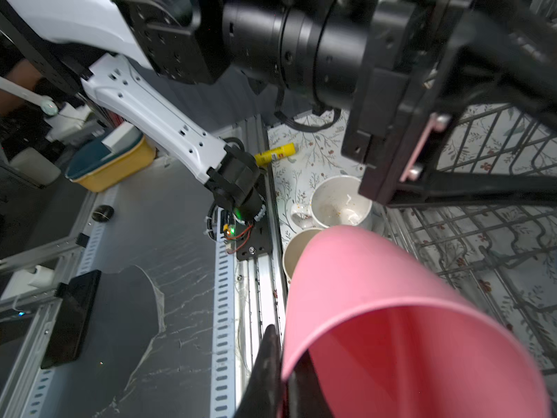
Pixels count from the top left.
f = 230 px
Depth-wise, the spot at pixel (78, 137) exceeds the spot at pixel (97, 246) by 383 mm.
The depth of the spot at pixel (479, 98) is 68 mm.
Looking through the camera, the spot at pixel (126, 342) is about 439 mm away.
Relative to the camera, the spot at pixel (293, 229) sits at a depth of 448 mm.
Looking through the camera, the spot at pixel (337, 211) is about 426 mm away.
